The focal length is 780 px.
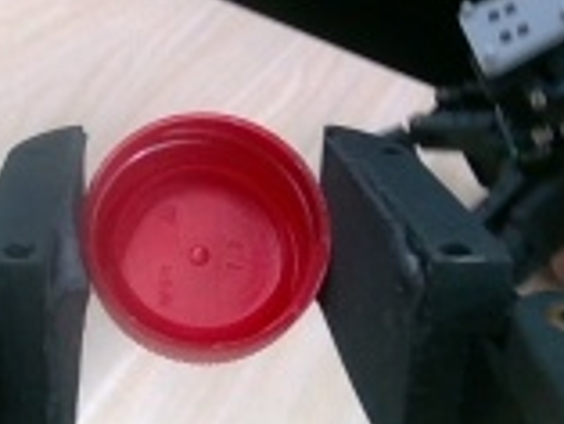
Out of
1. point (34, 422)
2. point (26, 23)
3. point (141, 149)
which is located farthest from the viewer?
point (26, 23)

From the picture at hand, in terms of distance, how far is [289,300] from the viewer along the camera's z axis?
9.6 centimetres

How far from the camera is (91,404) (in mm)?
290

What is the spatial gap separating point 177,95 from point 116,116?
0.162ft

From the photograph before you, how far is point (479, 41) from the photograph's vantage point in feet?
1.153

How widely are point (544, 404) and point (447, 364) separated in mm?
14

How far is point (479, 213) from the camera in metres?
0.363

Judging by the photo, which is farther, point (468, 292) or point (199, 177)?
point (199, 177)

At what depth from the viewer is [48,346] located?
74 mm

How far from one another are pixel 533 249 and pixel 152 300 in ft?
0.951

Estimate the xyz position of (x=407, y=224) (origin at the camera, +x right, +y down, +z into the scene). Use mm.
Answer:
(12, 1, 83)

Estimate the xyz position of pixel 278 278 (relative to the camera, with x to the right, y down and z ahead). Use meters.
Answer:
(-0.001, 0.008, 0.099)

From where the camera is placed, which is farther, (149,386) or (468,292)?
(149,386)

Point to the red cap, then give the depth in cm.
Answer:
(202, 235), 9.9 cm

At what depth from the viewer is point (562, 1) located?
1.143 feet

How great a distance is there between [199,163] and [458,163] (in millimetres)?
423

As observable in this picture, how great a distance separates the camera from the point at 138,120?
441 mm

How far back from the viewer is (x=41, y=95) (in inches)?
17.01
